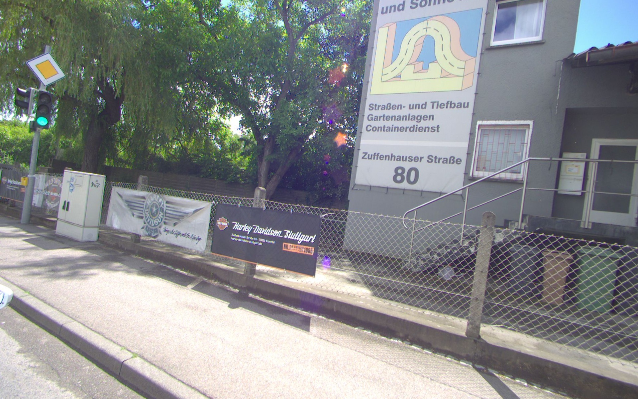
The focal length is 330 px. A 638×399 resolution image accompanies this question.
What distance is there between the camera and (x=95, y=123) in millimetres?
17677

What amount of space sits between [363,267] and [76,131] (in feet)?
60.3

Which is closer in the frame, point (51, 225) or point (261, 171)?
point (51, 225)

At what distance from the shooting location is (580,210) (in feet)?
24.8

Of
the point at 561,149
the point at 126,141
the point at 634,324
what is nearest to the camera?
the point at 634,324

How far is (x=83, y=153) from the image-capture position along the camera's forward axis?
62.7 feet

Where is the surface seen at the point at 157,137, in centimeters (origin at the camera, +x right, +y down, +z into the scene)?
(-855, -356, 1717)

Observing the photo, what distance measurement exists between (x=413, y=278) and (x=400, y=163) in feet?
11.9

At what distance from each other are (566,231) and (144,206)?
7.84m

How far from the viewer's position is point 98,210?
6.83 meters

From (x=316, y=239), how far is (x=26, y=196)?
9.18 meters

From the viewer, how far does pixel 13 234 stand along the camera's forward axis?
682cm

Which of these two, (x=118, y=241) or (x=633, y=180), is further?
(x=633, y=180)

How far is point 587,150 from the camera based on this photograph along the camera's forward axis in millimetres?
7594

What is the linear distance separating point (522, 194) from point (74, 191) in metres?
9.94

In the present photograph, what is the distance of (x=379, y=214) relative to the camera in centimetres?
940

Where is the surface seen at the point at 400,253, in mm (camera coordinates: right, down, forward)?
(2202, 1179, 9001)

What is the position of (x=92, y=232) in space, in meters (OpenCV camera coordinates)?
(-4.73, 0.48, 6.81)

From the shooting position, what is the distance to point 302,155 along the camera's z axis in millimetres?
18130

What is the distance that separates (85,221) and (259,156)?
10613mm

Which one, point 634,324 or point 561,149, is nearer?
point 634,324

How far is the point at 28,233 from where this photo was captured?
278 inches

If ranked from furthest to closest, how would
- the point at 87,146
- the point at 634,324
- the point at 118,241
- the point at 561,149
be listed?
the point at 87,146 → the point at 561,149 → the point at 118,241 → the point at 634,324
